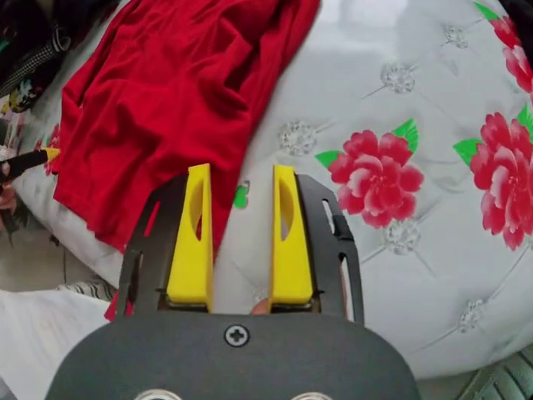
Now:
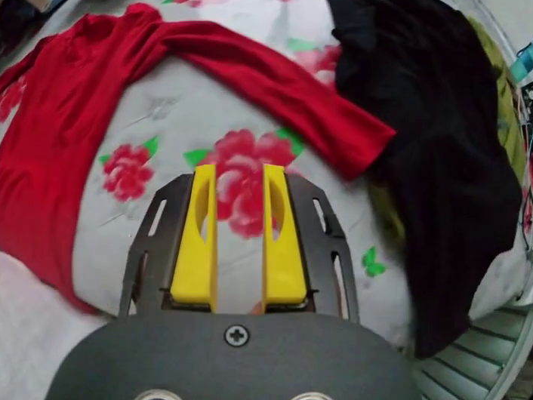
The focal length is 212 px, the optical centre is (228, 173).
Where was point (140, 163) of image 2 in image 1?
[400, 161]
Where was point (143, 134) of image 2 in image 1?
[390, 115]
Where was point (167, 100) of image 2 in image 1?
[404, 65]
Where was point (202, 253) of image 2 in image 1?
moved
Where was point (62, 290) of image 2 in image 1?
hidden
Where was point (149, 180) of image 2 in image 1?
[419, 187]
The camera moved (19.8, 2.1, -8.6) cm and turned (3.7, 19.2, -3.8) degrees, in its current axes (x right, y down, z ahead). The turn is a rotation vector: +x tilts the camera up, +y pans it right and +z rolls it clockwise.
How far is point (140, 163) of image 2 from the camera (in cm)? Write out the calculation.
Match in image 1: (400, 161)
Lens distortion: too large to triangulate
Depth by eye ≈ 26.1 cm
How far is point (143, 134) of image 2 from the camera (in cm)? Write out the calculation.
Match in image 1: (390, 115)
Lens distortion: too large to triangulate
Depth by eye ≈ 27.0 cm
